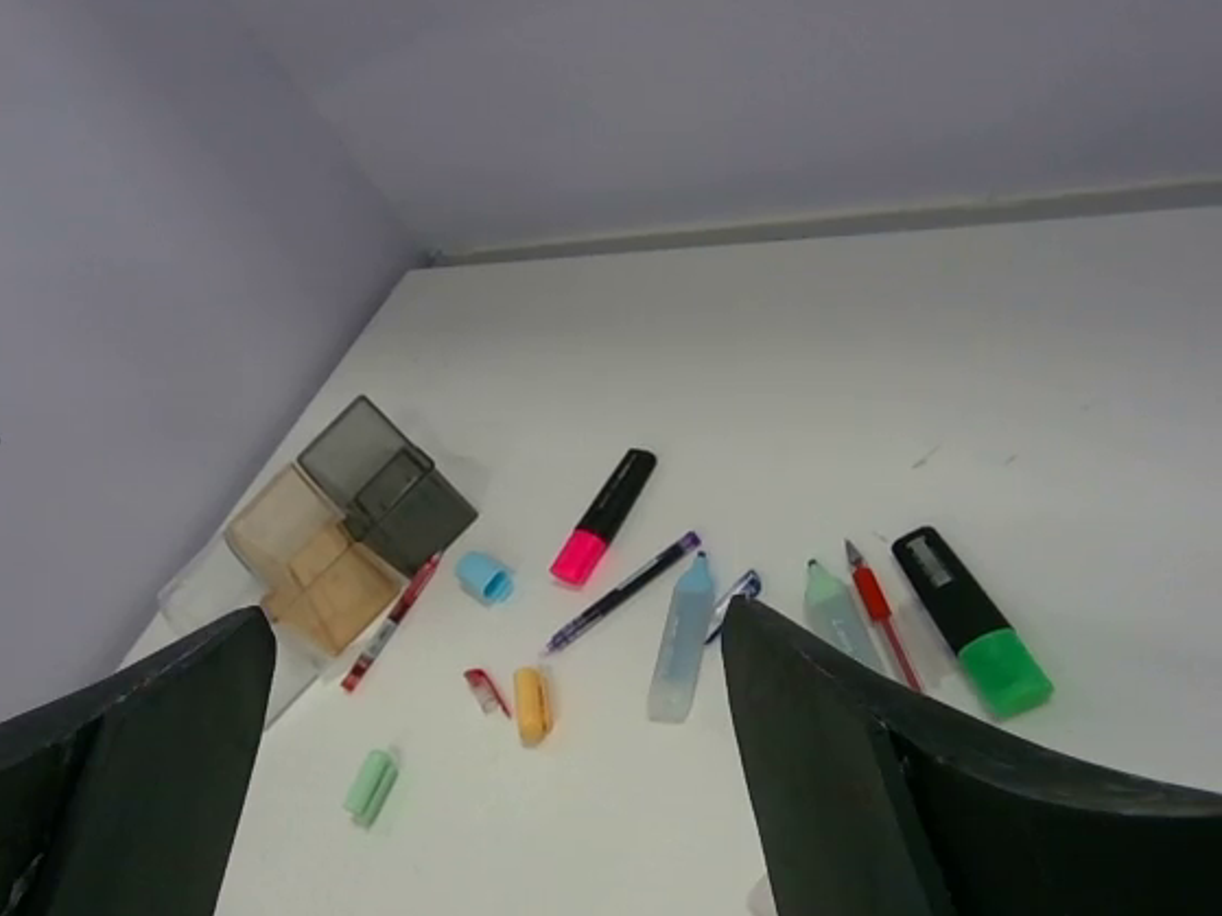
Question: Tell me the distance from the viewpoint to the red pen at [864, 578].
[A] 1762 mm [B] 440 mm [C] 880 mm
Answer: B

Question: Where along the depth axis is the green cap at [1000, 665], counting from the camera?
[A] 170 mm [B] 370 mm [C] 805 mm [D] 1750 mm
Answer: B

Question: I'm curious how wide the green cap at [1000, 665] is.
[A] 26 mm [B] 57 mm
Answer: A

Question: What's the length of the vector from the purple pen at [689, 541] to the green cap at [1000, 665]?
[A] 94 mm [B] 189 mm [C] 762 mm [D] 380 mm
Answer: B

